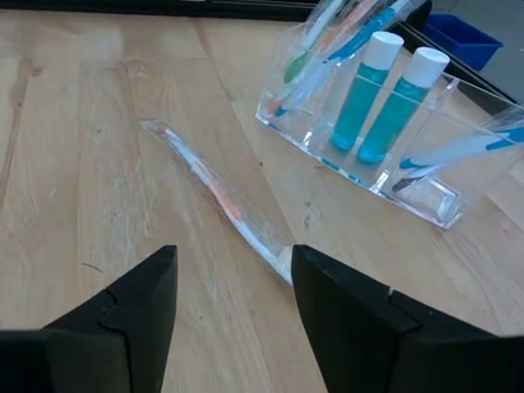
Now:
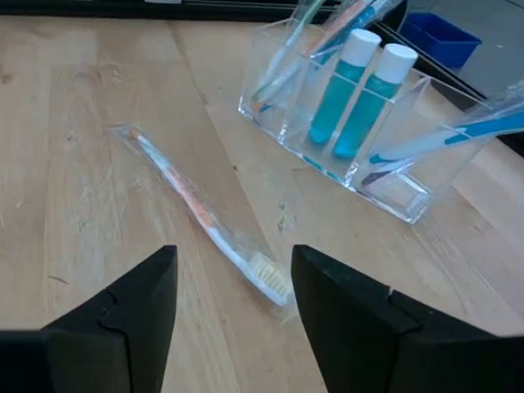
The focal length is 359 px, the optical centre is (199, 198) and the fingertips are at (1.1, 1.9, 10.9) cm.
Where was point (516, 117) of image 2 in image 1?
out of view
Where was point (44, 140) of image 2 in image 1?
[74, 131]
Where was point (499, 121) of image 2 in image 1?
out of view
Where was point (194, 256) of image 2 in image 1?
[223, 249]
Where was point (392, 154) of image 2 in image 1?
[424, 159]
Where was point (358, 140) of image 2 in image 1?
[385, 144]
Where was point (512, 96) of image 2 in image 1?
out of view
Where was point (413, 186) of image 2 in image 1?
[445, 191]
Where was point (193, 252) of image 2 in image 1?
[222, 245]
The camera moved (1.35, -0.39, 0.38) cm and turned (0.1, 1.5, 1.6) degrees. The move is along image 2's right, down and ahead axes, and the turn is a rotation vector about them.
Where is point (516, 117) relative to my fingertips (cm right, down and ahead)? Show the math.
Same point in image 1: out of view, so can't triangulate
Estimated depth ≈ 19.6 cm
Right of the camera ≈ 17.6 cm
Down from the camera ≈ -4.5 cm
From the fingertips = (right, down, depth) − fingertips = (17.6, -4.5, 19.6) − (1.1, 1.9, 10.9) = (16.5, -6.4, 8.7) cm
Is that point where the fingertips would close? no
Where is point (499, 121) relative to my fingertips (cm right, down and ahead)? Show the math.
Same point in image 1: out of view, so can't triangulate
Estimated depth ≈ 20.3 cm
Right of the camera ≈ 17.2 cm
Down from the camera ≈ -4.4 cm
From the fingertips = (right, down, depth) − fingertips = (17.2, -4.4, 20.3) − (1.1, 1.9, 10.9) = (16.1, -6.3, 9.4) cm
Is that point where the fingertips would close? no
